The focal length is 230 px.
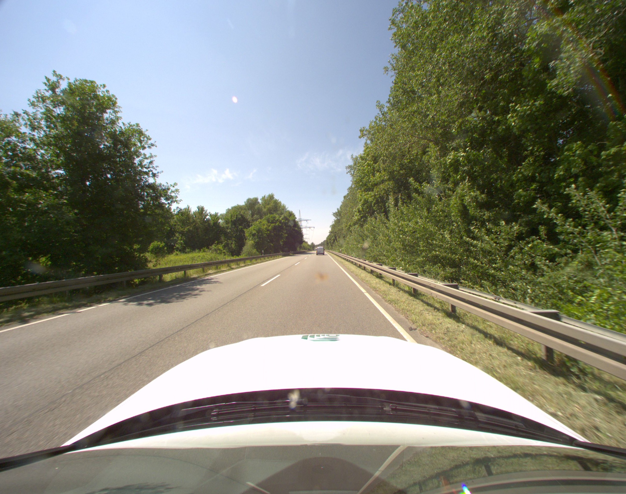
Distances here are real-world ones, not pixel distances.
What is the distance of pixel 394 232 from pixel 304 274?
5.48 m

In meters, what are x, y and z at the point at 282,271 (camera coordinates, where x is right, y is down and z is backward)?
(-2.26, 1.69, -15.20)

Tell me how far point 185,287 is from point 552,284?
11.4 meters

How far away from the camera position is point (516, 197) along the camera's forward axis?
8678 mm

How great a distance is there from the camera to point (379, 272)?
369 inches

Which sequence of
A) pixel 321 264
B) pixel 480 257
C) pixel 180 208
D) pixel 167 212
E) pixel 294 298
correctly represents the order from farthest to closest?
pixel 321 264 → pixel 180 208 → pixel 167 212 → pixel 480 257 → pixel 294 298

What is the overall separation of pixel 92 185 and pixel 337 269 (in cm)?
1308

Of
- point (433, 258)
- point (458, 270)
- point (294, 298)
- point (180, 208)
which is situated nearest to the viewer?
point (294, 298)

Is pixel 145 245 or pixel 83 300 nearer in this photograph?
pixel 83 300

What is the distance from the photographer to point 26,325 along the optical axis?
4.98 m

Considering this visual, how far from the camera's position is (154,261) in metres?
12.2

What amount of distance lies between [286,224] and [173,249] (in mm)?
26556

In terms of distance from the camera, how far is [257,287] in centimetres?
925

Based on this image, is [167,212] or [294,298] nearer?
[294,298]

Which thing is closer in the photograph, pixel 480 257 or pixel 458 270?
pixel 480 257

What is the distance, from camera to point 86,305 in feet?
22.3

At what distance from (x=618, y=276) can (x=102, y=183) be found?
16332mm

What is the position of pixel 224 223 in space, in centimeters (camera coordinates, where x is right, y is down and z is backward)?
(-2337, -551, -5898)

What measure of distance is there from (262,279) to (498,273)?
950cm

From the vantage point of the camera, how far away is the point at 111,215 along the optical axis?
33.9 ft

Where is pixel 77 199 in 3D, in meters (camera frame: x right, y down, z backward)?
(-9.13, -1.72, -8.92)

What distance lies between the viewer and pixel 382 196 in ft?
56.7

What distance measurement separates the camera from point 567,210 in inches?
369
